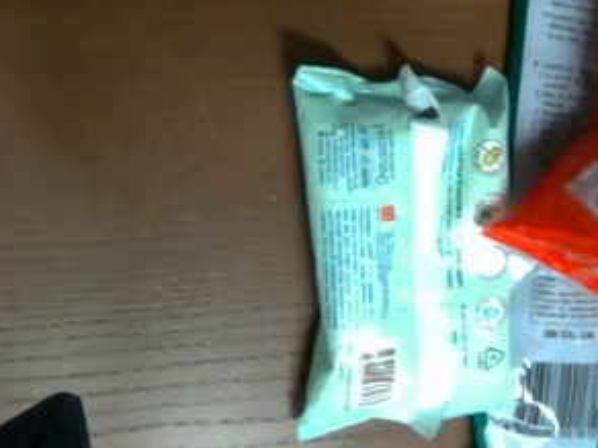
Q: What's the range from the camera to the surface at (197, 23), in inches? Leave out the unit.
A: 8.8
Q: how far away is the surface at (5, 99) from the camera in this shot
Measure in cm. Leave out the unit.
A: 21.5
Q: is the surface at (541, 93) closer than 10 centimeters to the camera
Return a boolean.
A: false
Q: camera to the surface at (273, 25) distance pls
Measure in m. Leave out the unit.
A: 0.230
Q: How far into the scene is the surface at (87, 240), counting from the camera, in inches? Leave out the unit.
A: 8.9
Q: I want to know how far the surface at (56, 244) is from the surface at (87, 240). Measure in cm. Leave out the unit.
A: 1.0
